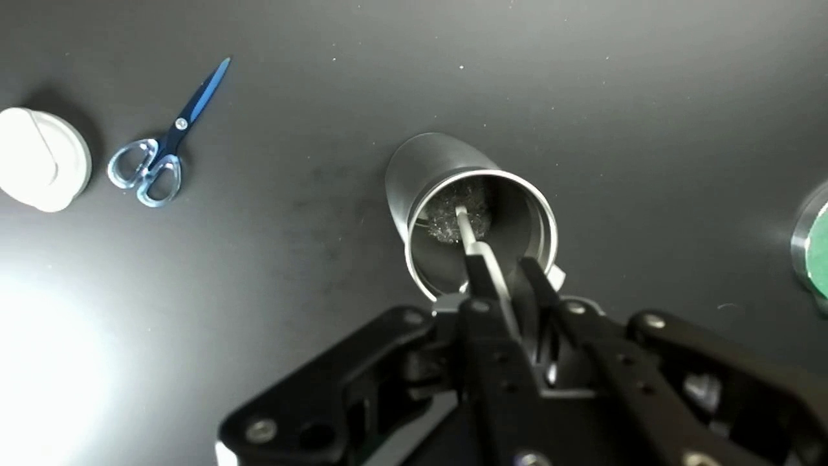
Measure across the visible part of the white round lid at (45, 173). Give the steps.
Actual size ≈ 9.2 cm
Endpoints: (45, 112), (45, 211)
Size in the image = 211 - 112 = 99 px
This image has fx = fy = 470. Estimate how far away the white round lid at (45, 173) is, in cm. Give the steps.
Depth = focal length * actual size / size in the image = 470 * 9.2 / 99 = 43.7 cm
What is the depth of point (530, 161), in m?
0.488
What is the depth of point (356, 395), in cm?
9.7
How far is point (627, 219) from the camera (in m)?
0.512
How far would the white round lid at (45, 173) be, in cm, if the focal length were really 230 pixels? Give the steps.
Depth = focal length * actual size / size in the image = 230 * 9.2 / 99 = 21.4 cm
